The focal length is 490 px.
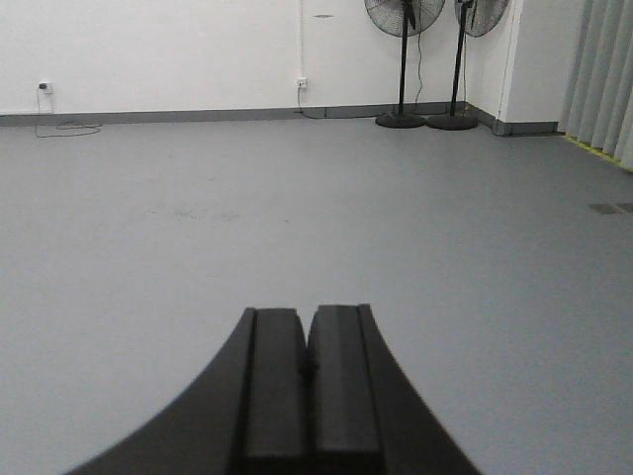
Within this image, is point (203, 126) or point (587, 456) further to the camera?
point (203, 126)

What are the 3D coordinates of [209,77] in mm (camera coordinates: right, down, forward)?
(-746, -1081, 3837)

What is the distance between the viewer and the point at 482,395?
129.2 cm

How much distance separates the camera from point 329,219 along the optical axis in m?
2.274

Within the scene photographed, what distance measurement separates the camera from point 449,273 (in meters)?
1.830

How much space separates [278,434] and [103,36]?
4114mm

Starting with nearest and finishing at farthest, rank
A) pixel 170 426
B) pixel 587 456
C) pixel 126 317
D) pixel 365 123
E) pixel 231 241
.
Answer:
1. pixel 170 426
2. pixel 587 456
3. pixel 126 317
4. pixel 231 241
5. pixel 365 123

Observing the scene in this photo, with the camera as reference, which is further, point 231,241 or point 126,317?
point 231,241

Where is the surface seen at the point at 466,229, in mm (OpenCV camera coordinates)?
(706, 55, 2156)

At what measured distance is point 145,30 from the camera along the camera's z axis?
367.4 centimetres

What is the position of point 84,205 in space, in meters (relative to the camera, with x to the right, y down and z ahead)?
(-1.109, -0.056, 2.488)

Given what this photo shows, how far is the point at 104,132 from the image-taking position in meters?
3.724

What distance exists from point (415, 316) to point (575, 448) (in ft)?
1.863

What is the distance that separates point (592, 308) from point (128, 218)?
76.29 inches

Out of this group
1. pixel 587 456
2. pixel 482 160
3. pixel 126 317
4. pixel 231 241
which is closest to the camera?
pixel 587 456

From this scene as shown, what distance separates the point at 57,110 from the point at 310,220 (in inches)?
104.65

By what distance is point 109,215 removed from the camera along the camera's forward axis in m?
2.375

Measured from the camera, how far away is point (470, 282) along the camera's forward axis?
1.770 meters

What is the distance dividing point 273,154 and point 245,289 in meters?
1.540

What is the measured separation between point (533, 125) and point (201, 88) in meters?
2.457

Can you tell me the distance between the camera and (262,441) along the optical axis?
0.092m

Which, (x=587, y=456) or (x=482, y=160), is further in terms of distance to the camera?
(x=482, y=160)

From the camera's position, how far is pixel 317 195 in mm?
2543
